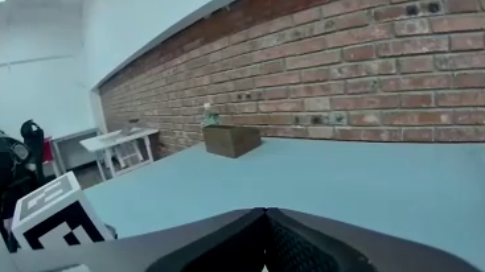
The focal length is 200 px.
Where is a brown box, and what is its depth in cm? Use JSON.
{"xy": [226, 140], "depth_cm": 73.0}
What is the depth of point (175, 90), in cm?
134.3
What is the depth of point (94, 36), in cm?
217.1
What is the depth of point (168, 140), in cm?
157.8
